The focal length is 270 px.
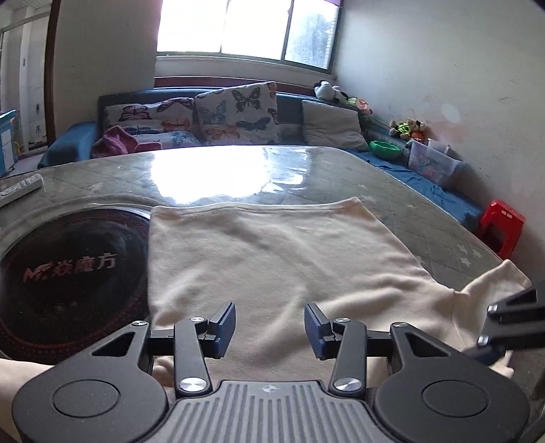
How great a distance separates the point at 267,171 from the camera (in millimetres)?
461

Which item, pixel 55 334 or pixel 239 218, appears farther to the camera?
pixel 239 218

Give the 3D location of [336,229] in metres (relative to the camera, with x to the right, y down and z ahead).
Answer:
(0.076, 0.009, 0.312)

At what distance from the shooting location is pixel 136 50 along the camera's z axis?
4.525ft

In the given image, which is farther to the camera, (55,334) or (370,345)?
(55,334)

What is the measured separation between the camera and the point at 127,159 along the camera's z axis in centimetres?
44.1

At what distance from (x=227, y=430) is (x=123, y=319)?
0.560 ft

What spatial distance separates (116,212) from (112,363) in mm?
279

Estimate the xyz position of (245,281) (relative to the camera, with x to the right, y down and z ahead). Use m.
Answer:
(-0.023, 0.050, 0.220)

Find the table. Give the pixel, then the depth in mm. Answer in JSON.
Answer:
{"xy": [305, 172], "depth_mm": 485}

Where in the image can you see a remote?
[16, 192]

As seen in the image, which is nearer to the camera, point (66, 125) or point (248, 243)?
point (248, 243)

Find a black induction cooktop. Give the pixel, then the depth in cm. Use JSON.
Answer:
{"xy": [70, 275], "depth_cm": 19.3}

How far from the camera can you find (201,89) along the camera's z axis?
171.2 centimetres

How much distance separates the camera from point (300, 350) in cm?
16.8

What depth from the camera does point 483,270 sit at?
0.965ft

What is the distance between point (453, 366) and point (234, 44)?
2.95 meters

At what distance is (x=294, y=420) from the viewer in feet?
0.14

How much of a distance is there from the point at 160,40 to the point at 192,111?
1.19 metres

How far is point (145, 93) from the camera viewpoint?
58.28 inches
